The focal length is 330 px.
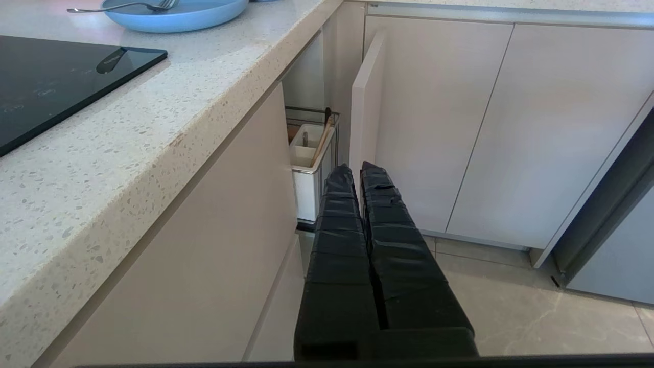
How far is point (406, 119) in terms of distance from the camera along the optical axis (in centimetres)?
88.0

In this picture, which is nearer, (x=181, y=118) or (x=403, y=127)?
(x=181, y=118)

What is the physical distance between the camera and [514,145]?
0.853 meters

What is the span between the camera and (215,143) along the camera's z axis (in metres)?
0.296

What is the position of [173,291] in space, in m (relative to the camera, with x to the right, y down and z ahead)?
(-0.133, 0.088, 0.287)

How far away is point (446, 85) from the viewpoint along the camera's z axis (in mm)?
796

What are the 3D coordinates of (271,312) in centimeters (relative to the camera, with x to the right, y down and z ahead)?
(-9.6, 21.5, 58.1)

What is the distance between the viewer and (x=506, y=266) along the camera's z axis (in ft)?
3.623

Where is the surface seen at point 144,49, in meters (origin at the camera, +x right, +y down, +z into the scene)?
(-0.194, -0.151, 0.353)

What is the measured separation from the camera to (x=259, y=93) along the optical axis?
36.7 cm

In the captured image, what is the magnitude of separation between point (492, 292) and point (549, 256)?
25.3 centimetres

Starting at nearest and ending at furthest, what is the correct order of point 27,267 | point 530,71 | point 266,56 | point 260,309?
point 27,267
point 266,56
point 260,309
point 530,71

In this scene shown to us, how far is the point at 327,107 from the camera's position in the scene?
829 mm

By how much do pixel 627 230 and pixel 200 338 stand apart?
102.9cm

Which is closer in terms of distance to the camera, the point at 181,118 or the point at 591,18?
the point at 181,118

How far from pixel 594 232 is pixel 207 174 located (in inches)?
41.54

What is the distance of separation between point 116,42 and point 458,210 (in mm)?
955

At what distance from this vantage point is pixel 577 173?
860 mm

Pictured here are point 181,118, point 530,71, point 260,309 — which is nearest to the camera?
point 181,118

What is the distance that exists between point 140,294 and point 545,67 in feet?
2.798

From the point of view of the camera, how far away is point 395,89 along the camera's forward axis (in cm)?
83.3

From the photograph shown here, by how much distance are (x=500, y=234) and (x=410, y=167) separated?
0.381 metres

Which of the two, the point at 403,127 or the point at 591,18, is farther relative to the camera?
the point at 403,127
